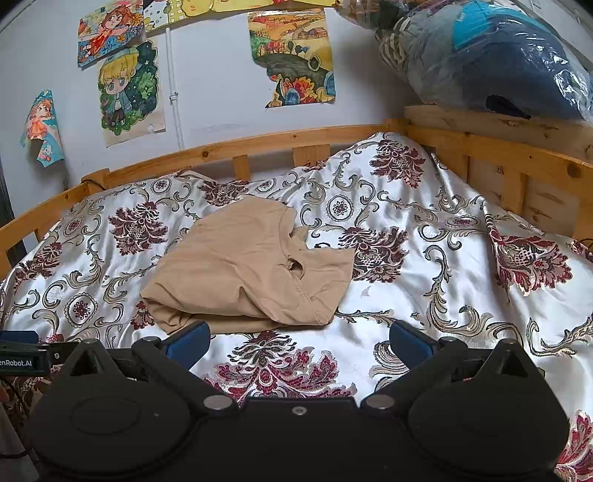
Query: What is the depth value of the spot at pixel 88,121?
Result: 72 cm.
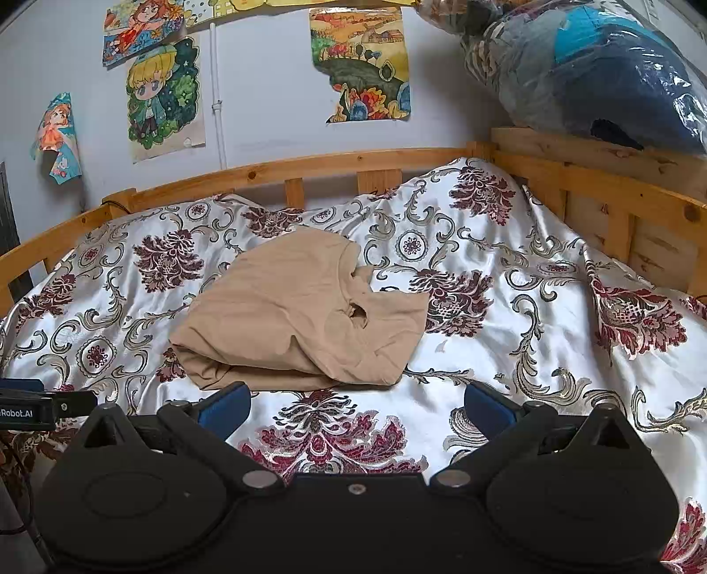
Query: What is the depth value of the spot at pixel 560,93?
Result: 40 cm.
